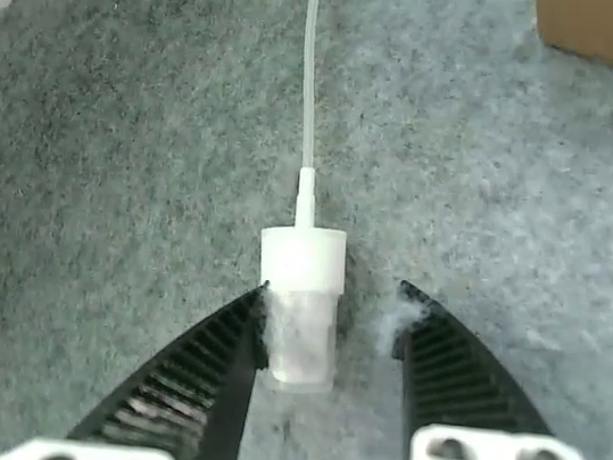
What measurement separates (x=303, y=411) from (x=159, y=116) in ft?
0.38

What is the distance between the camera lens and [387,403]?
14.0 cm

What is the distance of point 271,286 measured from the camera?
0.13 m

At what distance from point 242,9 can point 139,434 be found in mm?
150

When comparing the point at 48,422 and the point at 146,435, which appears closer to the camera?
the point at 146,435

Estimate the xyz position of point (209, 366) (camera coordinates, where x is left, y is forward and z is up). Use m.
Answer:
(0.020, 0.104, -0.028)

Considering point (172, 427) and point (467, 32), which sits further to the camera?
point (467, 32)

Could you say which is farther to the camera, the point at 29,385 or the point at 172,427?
the point at 29,385

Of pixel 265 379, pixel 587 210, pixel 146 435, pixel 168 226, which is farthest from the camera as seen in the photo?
pixel 168 226

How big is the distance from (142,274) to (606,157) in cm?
14.3

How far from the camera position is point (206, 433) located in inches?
3.48

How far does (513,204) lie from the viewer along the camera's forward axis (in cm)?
13.9

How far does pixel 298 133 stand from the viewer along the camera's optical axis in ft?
0.54

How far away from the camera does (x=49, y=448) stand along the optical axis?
0.247 ft

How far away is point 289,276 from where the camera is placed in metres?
0.13

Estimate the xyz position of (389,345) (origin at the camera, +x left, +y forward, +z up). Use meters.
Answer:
(-0.023, 0.143, -0.032)

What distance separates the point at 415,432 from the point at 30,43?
0.735 feet

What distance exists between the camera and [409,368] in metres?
0.10

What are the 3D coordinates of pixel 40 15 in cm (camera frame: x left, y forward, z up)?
(11.6, 22.0, 9.4)

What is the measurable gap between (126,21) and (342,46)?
0.09m

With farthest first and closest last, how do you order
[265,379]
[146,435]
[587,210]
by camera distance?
[265,379] > [587,210] > [146,435]

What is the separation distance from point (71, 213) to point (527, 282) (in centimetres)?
15.9

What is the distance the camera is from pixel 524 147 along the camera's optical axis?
141 mm
